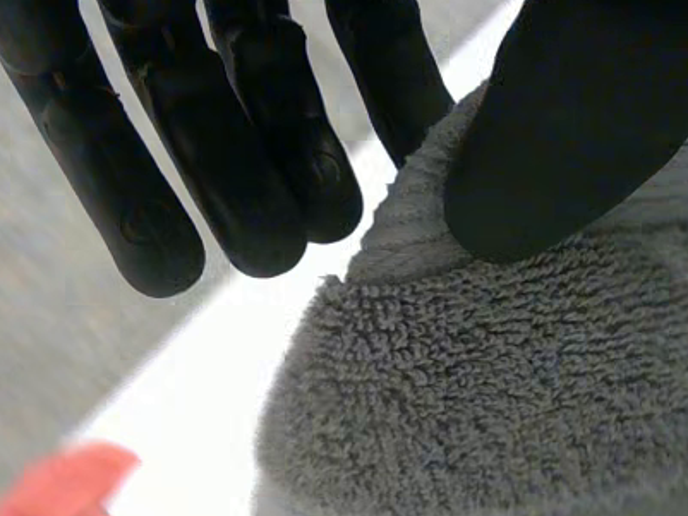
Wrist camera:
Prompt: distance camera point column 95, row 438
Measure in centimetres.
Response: around 58.6 centimetres

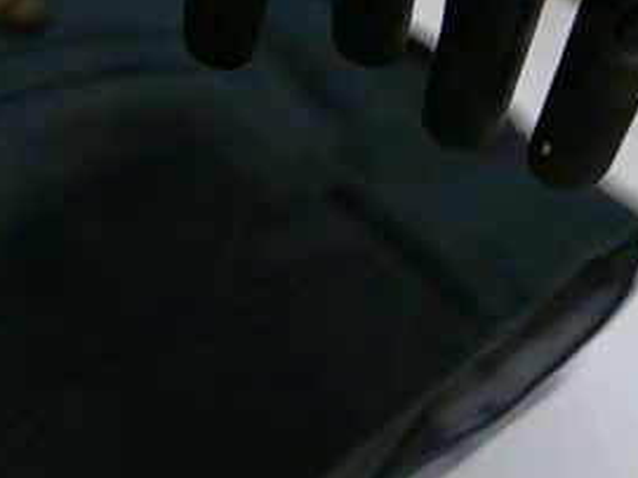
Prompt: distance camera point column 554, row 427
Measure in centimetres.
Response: around 27.5 centimetres

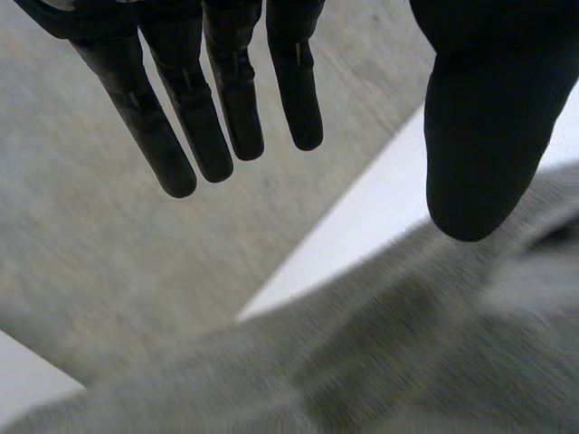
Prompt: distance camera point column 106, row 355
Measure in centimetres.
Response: around 46.7 centimetres

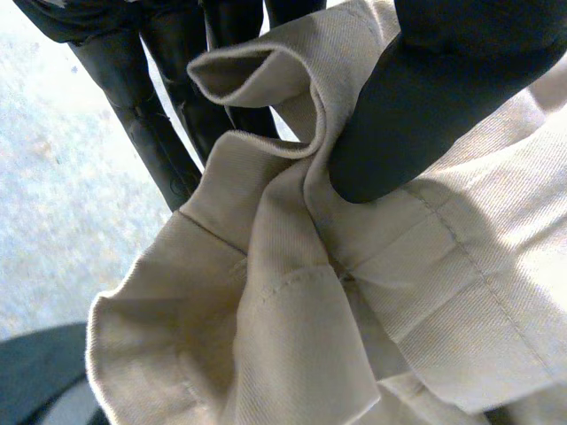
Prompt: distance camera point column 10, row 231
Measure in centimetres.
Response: around 57.2 centimetres

